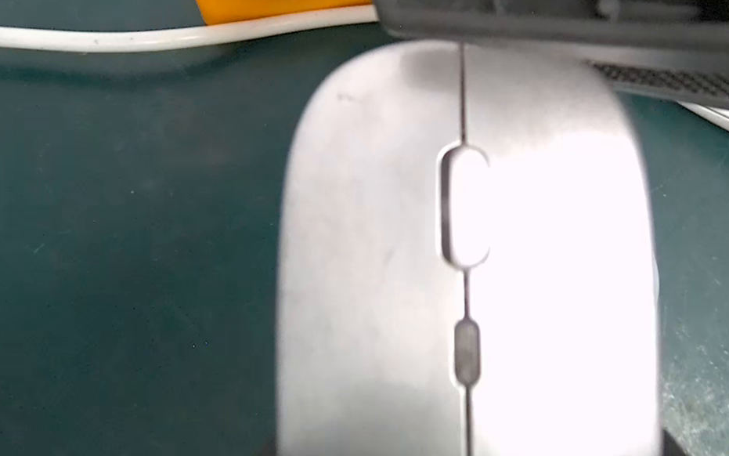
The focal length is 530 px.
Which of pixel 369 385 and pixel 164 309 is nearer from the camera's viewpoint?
pixel 369 385

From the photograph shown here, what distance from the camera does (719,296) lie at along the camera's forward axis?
21.2cm

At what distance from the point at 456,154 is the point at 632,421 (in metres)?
0.043

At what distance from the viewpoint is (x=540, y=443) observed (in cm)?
7.3

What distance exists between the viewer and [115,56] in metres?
0.236

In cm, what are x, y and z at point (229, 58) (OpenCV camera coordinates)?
(-5.6, -7.0, 23.6)

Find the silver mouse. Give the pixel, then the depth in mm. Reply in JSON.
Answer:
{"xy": [469, 315], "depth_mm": 73}

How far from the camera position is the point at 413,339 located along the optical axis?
0.074 meters

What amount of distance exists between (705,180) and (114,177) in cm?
25.5

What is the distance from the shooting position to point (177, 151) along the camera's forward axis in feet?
0.744

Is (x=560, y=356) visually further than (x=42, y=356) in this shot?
No

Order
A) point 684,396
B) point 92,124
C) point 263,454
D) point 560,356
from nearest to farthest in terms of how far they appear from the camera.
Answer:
1. point 560,356
2. point 263,454
3. point 684,396
4. point 92,124

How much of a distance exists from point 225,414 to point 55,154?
0.113 m

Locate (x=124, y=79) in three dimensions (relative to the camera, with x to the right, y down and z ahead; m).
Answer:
(-0.095, -0.059, 0.233)

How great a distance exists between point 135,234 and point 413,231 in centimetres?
17.0

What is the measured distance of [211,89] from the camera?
233mm

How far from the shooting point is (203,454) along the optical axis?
20.3 cm

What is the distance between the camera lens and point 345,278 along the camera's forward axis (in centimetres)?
7.7
